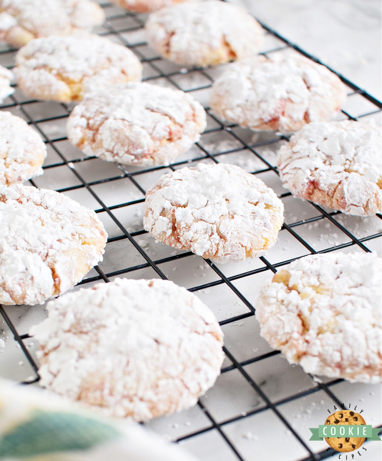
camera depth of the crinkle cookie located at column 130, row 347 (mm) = 258
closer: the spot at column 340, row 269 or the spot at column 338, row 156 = spot at column 340, row 269
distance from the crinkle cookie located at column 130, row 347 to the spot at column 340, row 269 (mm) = 87
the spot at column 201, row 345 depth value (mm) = 268
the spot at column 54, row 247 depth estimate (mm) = 300
